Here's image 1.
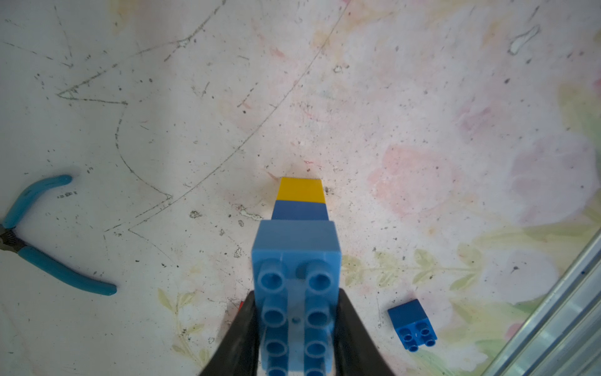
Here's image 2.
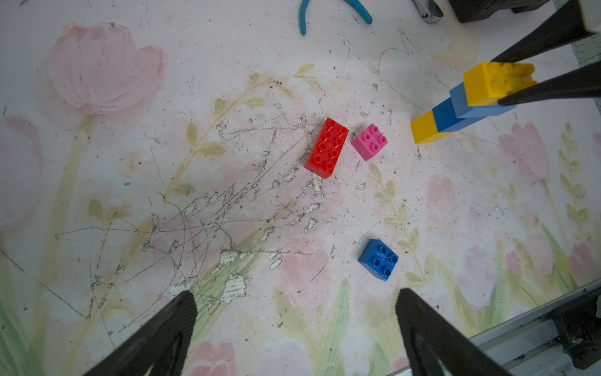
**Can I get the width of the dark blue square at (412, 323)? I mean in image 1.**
I'd say 31 mm.

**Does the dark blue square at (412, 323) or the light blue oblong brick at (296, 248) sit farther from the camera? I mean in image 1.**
The dark blue square.

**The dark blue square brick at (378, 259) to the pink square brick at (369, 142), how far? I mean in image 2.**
Roughly 133 mm in a straight line.

